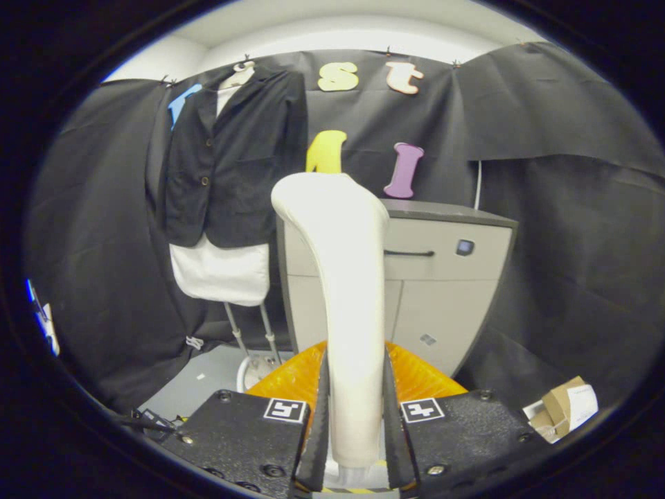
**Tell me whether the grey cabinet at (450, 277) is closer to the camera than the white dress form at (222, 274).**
Yep

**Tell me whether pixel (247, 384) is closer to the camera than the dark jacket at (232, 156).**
Nope

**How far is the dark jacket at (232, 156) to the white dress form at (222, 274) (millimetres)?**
The 3D distance between the dark jacket at (232, 156) and the white dress form at (222, 274) comes to 344 millimetres.

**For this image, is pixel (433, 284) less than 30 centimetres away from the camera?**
Nope

